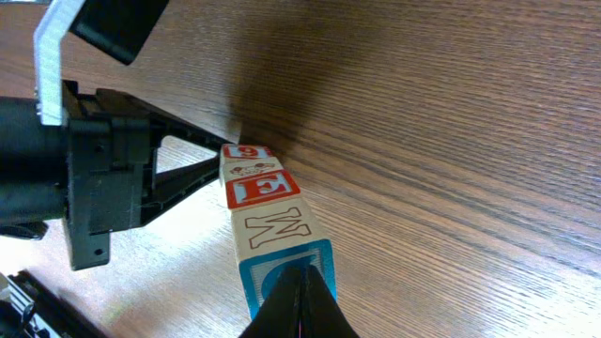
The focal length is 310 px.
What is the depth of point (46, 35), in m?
0.112
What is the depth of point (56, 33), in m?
0.113
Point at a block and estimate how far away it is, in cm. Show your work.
Position in the image: (283, 240)
Endpoints: (239, 265), (330, 243)
Span in the image = sqrt((330 - 239)^2 + (265 - 243)^2) = 94 px
Real span ≈ 2.9 cm
Distance = focal length * real span / span in the image = 310 * 2.9 / 94 = 9.6 cm
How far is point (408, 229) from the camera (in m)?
0.169
